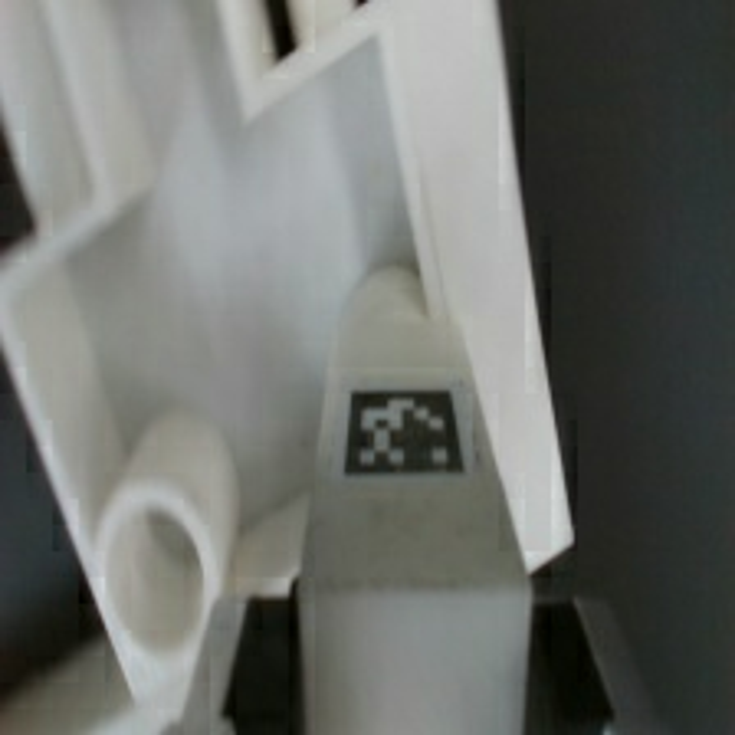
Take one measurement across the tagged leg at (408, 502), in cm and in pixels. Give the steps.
True size ≈ 2.8 cm
Edge pixels: (313, 502), (506, 502)
Apparent size = 506 − 313 = 193 px
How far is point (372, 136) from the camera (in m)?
0.144
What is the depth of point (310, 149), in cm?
14.5
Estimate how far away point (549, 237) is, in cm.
15.2
